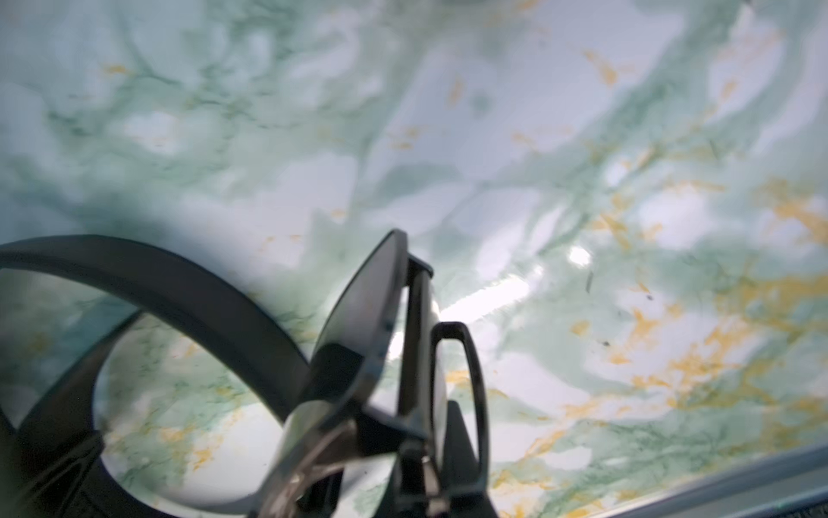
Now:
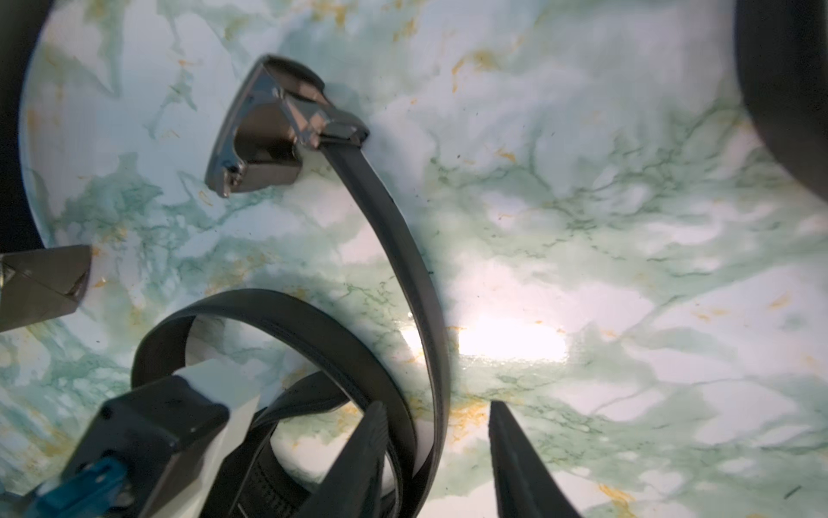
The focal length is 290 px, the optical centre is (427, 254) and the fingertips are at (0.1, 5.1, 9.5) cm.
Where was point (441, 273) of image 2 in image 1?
[149, 238]
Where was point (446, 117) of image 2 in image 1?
[29, 57]
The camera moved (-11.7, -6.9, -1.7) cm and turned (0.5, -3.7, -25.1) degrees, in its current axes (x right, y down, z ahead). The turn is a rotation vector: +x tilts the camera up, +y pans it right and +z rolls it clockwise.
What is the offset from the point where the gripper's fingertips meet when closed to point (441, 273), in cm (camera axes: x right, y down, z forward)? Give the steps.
Match in image 1: (149, 238)
Lens distortion: small
Without the rotation = (149, 238) rotated by (-0.5, 3.7, 25.1) degrees = (213, 135)
Disparity in x = 213 - 441 = -228 px
Pixels from centre = 213 - 427 = -214 px
Depth = (focal length · move right - pixels from centre · move ahead) / disparity = (290 · (-11.7) - (-214) · (-1.7)) / (-228) = (-3393 - 363.8) / (-228) = -3756.8 / (-228) = 16.5 cm
Right of the camera = (x - centre x) · depth / focal length = (441 - 427) · 16.5 / 290 = 0.8 cm
Down from the camera = (y - centre y) · depth / focal length = (273 - 254) · 16.5 / 290 = 1.1 cm
Offset = (right, down, depth) - fingertips = (0.8, 1.1, 16.5) - (0.1, 5.1, 9.5) = (0.7, -4.0, 7.0) cm
Is that point where the fingertips would close? no
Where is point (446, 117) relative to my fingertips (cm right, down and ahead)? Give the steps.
Match in image 1: (29, 57)
Lens distortion: small
Without the rotation = (29, 57) rotated by (-0.5, 3.7, 25.1) degrees = (188, -61)
Disparity in x = 188 - 446 = -258 px
Pixels from centre = 188 - 427 = -239 px
Depth = (focal length · move right - pixels from centre · move ahead) / disparity = (290 · (-11.7) - (-239) · (-1.7)) / (-258) = (-3393 - 406.3) / (-258) = -3799.3 / (-258) = 14.7 cm
Right of the camera ≈ 1.0 cm
Down from the camera ≈ -6.5 cm
Offset = (right, down, depth) - fingertips = (1.0, -6.5, 14.7) - (0.1, 5.1, 9.5) = (0.9, -11.6, 5.2) cm
Is that point where the fingertips would close? no
